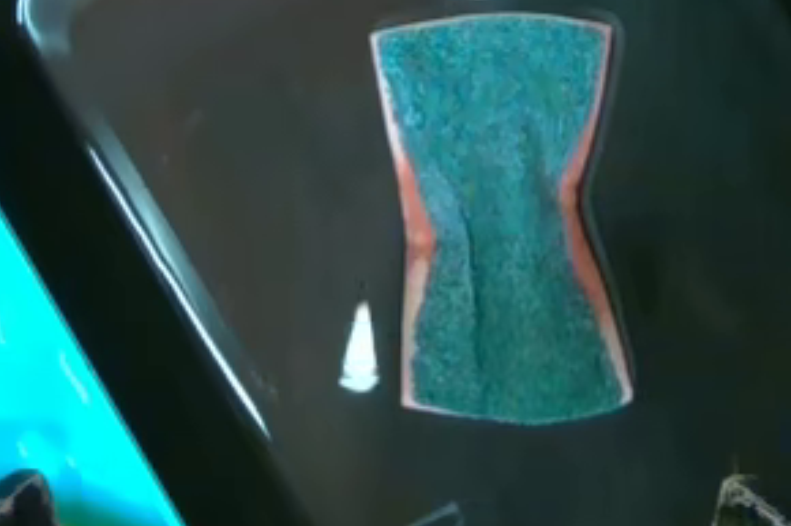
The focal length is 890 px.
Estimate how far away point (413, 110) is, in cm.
21.7
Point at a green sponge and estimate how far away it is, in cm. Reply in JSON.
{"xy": [511, 216], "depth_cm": 21.4}
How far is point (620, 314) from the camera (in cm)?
21.8
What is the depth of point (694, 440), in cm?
21.7
